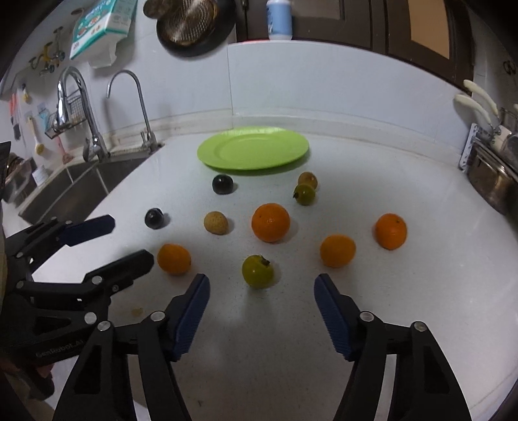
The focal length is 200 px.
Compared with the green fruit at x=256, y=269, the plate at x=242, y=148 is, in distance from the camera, farther.
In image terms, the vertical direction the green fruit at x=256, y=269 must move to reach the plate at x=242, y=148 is up.
